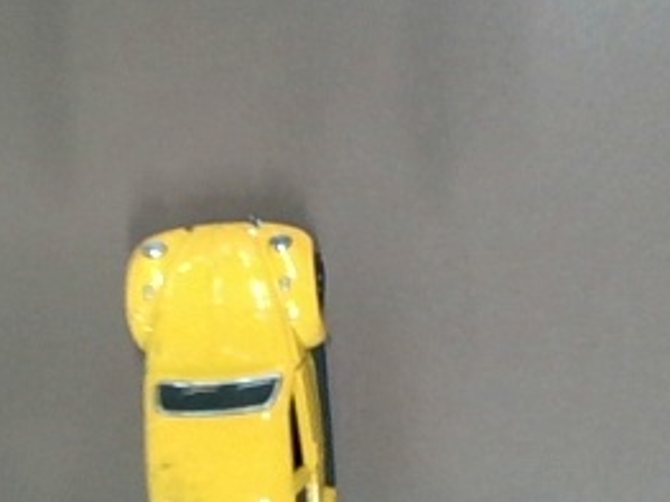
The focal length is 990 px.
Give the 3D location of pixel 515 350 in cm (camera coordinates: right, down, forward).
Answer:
(4.8, 2.6, 25.7)

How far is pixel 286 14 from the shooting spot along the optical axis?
25.1 cm

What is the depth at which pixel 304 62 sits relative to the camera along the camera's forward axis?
0.252 meters

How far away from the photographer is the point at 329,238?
25.8 cm

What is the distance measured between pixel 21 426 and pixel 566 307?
14.9 centimetres

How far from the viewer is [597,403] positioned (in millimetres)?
257

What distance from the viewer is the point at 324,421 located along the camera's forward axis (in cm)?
26.1

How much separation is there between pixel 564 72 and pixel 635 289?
0.059 m

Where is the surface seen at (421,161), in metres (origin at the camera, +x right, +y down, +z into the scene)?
(0.022, -0.023, 0.253)

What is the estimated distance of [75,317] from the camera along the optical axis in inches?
10.46

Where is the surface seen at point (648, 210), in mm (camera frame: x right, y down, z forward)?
(81, -11, 250)

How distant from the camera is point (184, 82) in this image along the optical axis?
255 millimetres

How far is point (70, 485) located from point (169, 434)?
0.057 m

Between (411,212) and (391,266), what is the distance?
0.049 feet

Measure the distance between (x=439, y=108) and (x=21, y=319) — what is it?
124mm

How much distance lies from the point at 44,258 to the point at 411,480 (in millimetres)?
114

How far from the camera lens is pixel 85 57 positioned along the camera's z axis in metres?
0.257

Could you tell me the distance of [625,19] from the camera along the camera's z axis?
9.62 inches
